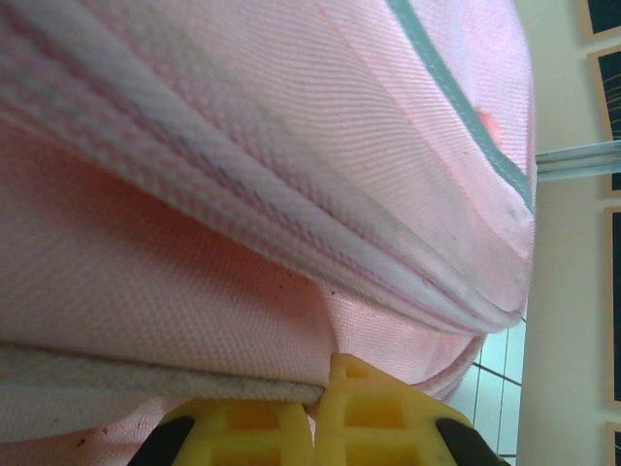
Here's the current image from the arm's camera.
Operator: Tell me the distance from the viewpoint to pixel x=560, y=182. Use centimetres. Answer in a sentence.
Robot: Pixel x=560, y=182 lies at roughly 72.0 cm from the camera.
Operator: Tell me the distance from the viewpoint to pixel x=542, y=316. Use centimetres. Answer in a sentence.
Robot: Pixel x=542, y=316 lies at roughly 64.4 cm from the camera.
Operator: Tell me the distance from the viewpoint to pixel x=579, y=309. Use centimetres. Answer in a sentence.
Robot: Pixel x=579, y=309 lies at roughly 62.2 cm from the camera.
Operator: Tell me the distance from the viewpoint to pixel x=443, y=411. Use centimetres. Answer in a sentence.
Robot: Pixel x=443, y=411 lies at roughly 6.6 cm from the camera.
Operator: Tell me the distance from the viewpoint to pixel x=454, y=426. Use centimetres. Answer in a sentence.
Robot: Pixel x=454, y=426 lies at roughly 6.1 cm from the camera.
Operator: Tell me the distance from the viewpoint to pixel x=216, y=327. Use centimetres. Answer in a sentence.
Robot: Pixel x=216, y=327 lies at roughly 6.2 cm from the camera.
